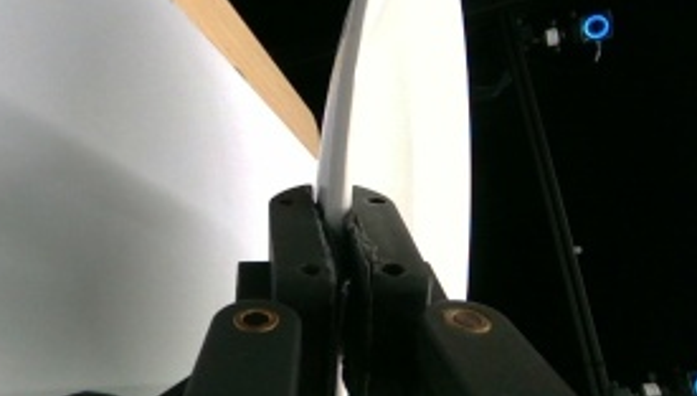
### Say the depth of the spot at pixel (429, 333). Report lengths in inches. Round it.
3 inches.

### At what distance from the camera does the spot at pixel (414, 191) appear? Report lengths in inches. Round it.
9 inches.

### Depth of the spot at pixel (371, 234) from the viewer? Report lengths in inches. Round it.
4 inches.

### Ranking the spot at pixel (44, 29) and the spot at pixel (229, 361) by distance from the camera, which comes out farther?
The spot at pixel (44, 29).

